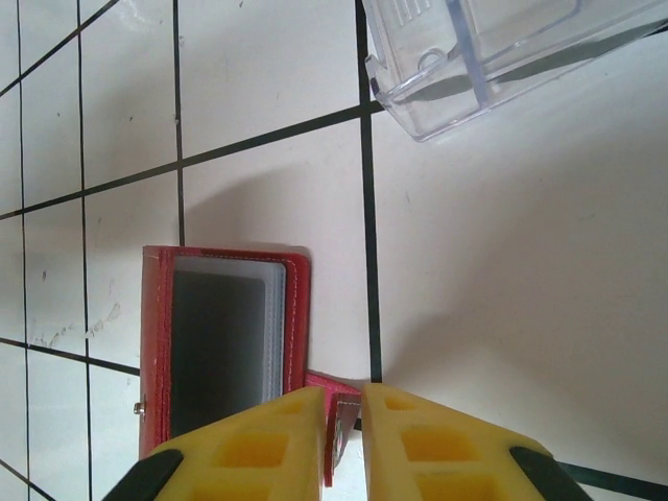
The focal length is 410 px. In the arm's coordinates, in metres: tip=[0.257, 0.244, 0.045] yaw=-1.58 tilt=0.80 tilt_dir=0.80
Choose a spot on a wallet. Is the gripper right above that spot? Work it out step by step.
Wallet: pixel (246, 344)
Going straight down, the gripper lands at: (413, 376)
Error right in the image ≈ -0.050 m
Error up in the image ≈ 0.008 m
Image right, in the arm's axes = (cos(yaw), sin(yaw)) = (cos(-1.58), sin(-1.58)) = (-0.009, -1.000)
Image up, in the arm's axes = (-sin(yaw), cos(yaw)) = (1.000, -0.009)
Move = error right · image right + error up · image up = -0.050 · (-0.009, -1.000) + 0.008 · (1.000, -0.009) = (0.008, 0.050) m
Goal = tip + move = (0.257, 0.244) + (0.008, 0.050) = (0.265, 0.294) m
Length of the move = √(0.008² + 0.050²) = 0.051 m
Lined up (within 0.02 m)? 0.051 ≥ 0.02, so no
